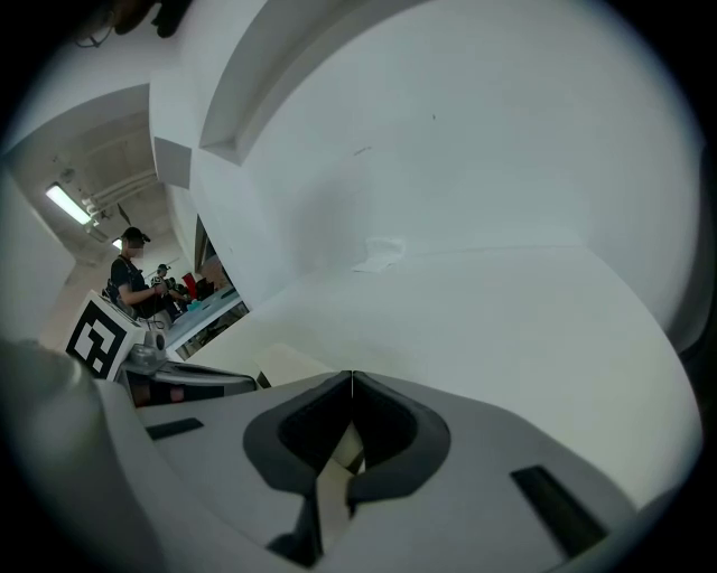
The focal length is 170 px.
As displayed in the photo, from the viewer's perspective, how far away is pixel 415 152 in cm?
27.9

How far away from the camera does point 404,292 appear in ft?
0.947

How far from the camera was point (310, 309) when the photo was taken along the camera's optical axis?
1.193 ft

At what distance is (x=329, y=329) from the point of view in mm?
275

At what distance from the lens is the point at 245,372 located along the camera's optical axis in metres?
0.239

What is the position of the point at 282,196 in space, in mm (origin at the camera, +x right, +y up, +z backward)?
(-273, 328, -542)

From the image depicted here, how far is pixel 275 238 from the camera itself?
708 mm

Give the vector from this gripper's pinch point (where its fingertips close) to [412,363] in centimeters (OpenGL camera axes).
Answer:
(6.5, -2.9, -6.0)

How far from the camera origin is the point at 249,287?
2.221ft

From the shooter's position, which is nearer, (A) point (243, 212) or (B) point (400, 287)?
(B) point (400, 287)

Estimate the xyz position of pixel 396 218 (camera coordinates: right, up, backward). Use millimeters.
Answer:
(90, 162, -382)

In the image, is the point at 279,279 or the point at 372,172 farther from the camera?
the point at 279,279

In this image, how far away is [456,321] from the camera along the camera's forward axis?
19.0 centimetres

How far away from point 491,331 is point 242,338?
0.468 meters

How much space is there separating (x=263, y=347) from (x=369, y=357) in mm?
218

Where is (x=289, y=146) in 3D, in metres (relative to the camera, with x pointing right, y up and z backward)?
(-0.212, 0.434, -0.412)

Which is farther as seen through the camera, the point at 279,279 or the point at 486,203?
the point at 279,279

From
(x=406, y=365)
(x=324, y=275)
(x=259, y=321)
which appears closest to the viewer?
(x=406, y=365)

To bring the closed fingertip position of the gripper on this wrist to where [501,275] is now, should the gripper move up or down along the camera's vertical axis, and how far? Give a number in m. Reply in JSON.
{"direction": "up", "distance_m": 0.070}

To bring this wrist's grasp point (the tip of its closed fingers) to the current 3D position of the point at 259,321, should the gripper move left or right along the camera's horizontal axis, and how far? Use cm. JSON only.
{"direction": "left", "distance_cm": 24.9}

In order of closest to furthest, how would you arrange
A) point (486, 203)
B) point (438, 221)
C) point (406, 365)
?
point (406, 365) → point (486, 203) → point (438, 221)

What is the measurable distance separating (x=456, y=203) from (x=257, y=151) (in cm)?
70.7

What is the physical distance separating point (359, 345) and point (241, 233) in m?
0.712

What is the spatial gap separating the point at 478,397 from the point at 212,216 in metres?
0.940

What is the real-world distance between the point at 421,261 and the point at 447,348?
243mm

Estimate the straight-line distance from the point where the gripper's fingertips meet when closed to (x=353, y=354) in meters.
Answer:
0.110

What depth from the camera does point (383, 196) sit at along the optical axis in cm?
36.8
